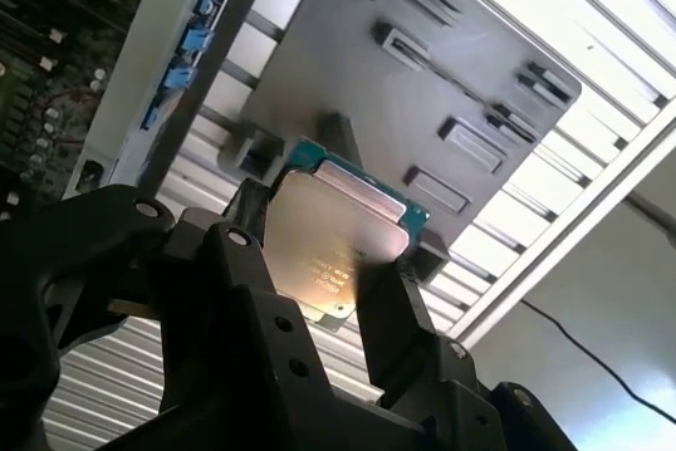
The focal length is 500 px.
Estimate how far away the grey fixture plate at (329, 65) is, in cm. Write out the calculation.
Actual size: about 21.5 cm
Opposite edges: (296, 16), (525, 156)
Size in the image = sqrt((525 - 296)^2 + (156 - 16)^2) = 268 px
Distance from the camera = focal length * actual size / size in the image = 500 * 21.5 / 268 = 40.1 cm
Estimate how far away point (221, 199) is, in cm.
43.3
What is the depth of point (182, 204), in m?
0.434
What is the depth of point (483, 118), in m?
0.393
